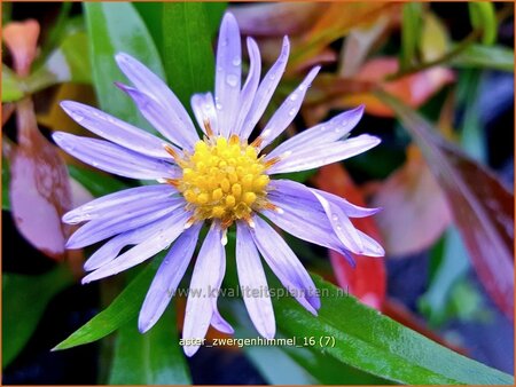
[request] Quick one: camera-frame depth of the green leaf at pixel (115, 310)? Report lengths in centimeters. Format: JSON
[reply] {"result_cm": 10.3}
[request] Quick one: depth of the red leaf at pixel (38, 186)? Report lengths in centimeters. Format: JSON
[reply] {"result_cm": 11.7}
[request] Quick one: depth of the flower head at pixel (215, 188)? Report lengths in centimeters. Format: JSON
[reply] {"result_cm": 10.9}
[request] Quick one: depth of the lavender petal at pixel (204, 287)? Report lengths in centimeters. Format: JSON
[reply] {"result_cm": 10.2}
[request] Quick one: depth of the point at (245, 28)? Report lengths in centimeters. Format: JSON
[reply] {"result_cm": 14.2}
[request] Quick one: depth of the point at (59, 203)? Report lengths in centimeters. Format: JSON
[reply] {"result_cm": 11.6}
